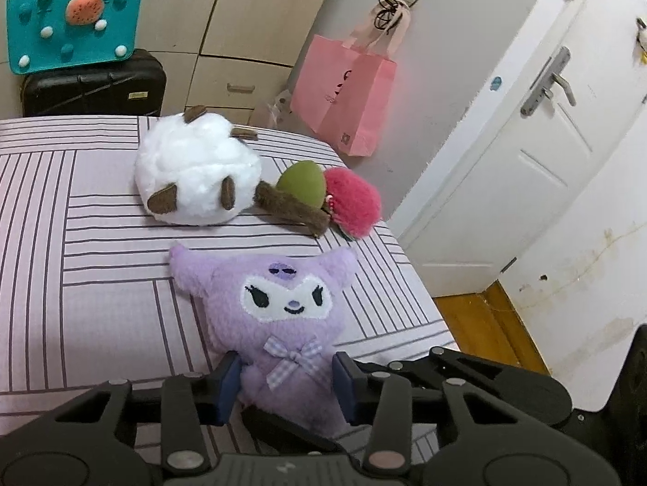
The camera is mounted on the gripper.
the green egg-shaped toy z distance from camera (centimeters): 23.6
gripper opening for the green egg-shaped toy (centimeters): 3.3
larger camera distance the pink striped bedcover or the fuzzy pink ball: fuzzy pink ball
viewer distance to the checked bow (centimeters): 14.5
